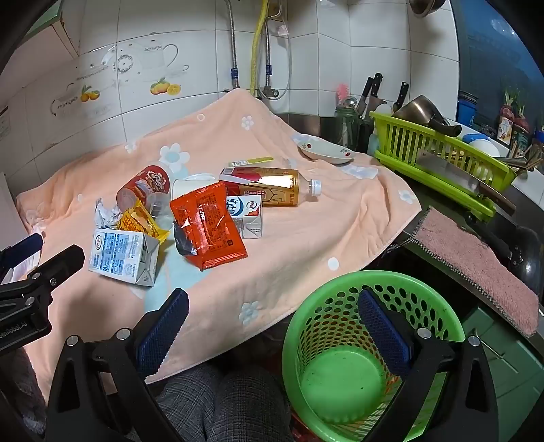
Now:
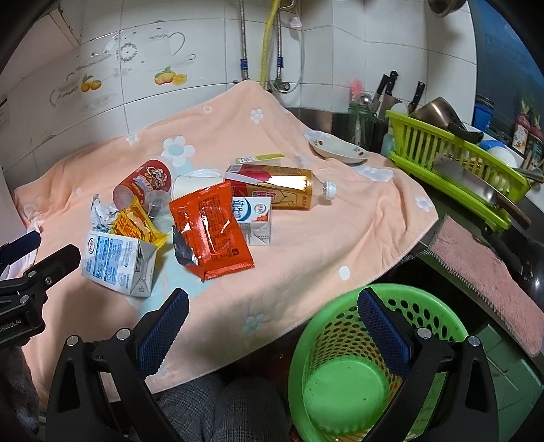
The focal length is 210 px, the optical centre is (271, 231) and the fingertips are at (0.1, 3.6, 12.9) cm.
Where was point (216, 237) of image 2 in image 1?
[213, 230]
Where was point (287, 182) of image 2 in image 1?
[276, 181]
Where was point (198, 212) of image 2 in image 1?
[196, 209]
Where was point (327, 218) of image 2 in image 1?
[314, 213]
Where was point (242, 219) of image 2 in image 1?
[235, 214]
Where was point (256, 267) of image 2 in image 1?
[249, 256]
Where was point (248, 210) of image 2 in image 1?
[241, 206]
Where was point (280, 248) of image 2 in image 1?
[271, 239]
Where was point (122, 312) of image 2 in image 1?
[127, 302]
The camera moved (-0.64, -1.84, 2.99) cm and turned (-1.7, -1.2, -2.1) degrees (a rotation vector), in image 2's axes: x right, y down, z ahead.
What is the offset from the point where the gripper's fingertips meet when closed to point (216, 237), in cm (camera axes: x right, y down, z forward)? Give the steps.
Same point in image 1: (213, 230)
Lens distortion: small
Without the rotation = (213, 230) rotated by (1.7, 1.2, 2.1) degrees = (218, 222)
Parallax in y = 222 - 237 = -15 px
Pixels from centre = 222 - 231 = -9 px
Depth = (focal length * move down - pixels from centre * move ahead) / parallax = (210 * (-1.84) - (-9) * 2.99) / (-15) = (-386.4 - (-26.91)) / (-15) = -359.49 / (-15) = 24.0 cm
Right of the camera ≈ -6.4 cm
Down from the camera ≈ 0.8 cm
Offset = (right, down, depth) - fingertips = (-6.4, 0.8, 24.0) - (0.1, 3.6, 12.9) = (-6.5, -2.8, 11.1) cm
Would closing now pinch that exact spot? no
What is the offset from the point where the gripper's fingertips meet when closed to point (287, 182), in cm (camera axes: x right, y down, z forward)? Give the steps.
Same point in image 1: (276, 181)
Lens distortion: small
Without the rotation = (276, 181) rotated by (1.7, 1.2, 2.1) degrees = (282, 175)
Parallax in y = 175 - 182 = -7 px, too small to triangulate
Depth by eye ≈ 31.3 cm
Right of the camera ≈ 2.5 cm
Down from the camera ≈ -7.4 cm
Offset = (right, down, depth) - fingertips = (2.5, -7.4, 31.3) - (0.1, 3.6, 12.9) = (2.4, -11.0, 18.4) cm
Would closing now pinch that exact spot? no
